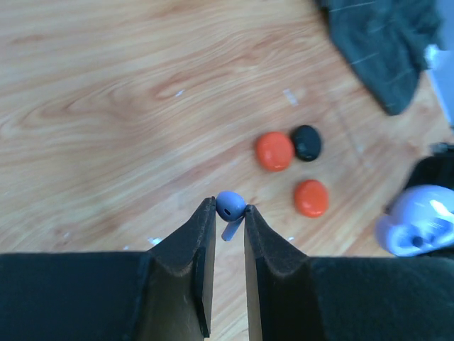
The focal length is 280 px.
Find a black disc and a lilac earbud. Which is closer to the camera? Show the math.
Black disc: pixel (306, 138), depth ~ 35.7 cm
Lilac earbud: pixel (230, 205), depth ~ 13.8 cm
Comparison: 13.8 < 35.7
Closer to the camera: lilac earbud
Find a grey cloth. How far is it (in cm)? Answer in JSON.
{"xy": [381, 37], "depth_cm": 44.5}
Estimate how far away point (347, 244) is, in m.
0.390
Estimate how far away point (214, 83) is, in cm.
32.6
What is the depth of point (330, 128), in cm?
40.6
